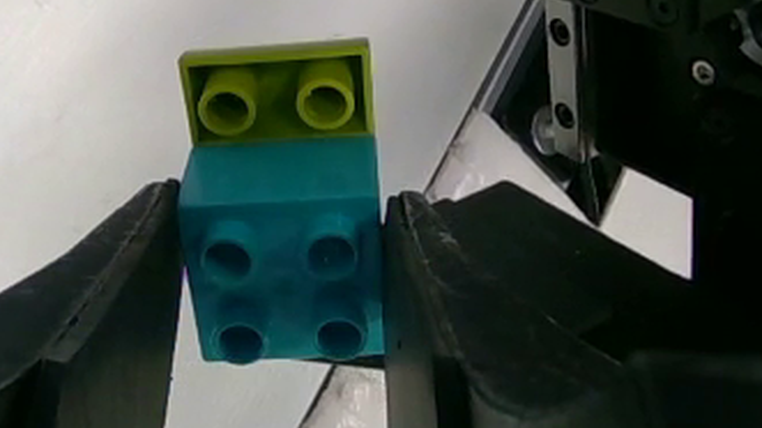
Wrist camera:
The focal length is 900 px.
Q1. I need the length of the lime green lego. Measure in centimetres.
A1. 3.1

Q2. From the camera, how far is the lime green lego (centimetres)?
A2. 14.1

